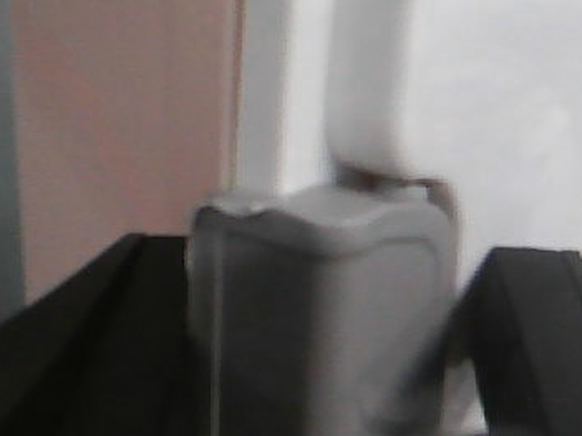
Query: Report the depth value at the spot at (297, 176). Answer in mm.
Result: 100
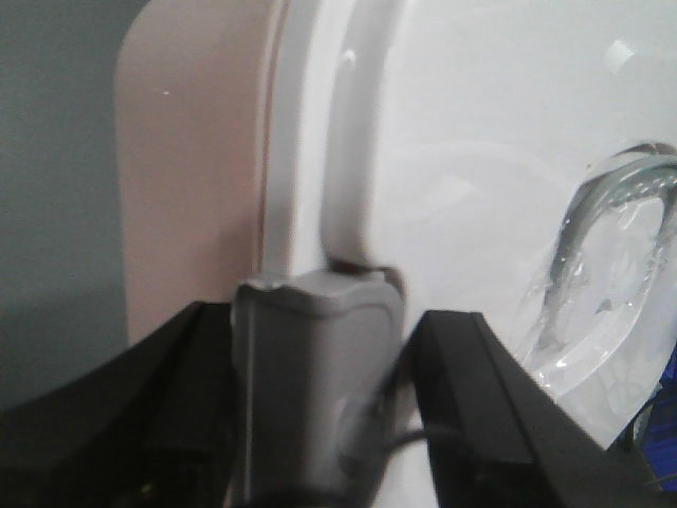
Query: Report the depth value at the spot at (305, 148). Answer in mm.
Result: 90
